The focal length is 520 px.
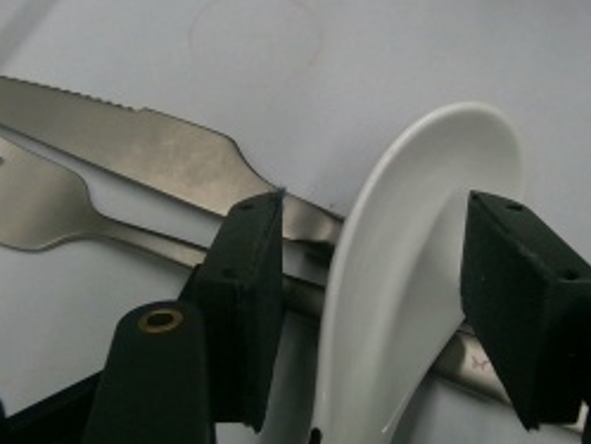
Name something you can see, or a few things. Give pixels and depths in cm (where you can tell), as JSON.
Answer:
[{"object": "white spoon", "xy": [409, 262]}, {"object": "serrated knife", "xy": [100, 131], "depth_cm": 13.7}]

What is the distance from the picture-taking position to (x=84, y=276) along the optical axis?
0.123 meters

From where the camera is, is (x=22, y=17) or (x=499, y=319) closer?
(x=499, y=319)

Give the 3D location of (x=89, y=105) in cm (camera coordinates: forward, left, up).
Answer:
(14.0, 5.5, 3.1)

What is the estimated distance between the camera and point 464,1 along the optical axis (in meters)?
0.161

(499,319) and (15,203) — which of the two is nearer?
(499,319)

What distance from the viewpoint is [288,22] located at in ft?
0.518

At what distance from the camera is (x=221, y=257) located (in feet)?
0.254

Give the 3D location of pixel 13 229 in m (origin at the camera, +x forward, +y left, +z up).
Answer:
(0.127, 0.067, -0.002)

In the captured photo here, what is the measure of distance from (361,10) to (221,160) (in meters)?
0.070

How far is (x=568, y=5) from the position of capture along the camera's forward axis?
6.29 inches

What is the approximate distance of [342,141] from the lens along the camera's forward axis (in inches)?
5.44

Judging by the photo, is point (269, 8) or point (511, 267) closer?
point (511, 267)

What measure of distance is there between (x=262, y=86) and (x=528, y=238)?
94 mm

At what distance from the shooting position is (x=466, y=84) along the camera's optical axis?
0.146 meters

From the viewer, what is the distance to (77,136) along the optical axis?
0.136 m

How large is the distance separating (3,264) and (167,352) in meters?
0.082

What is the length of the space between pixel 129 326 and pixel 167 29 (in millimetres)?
116
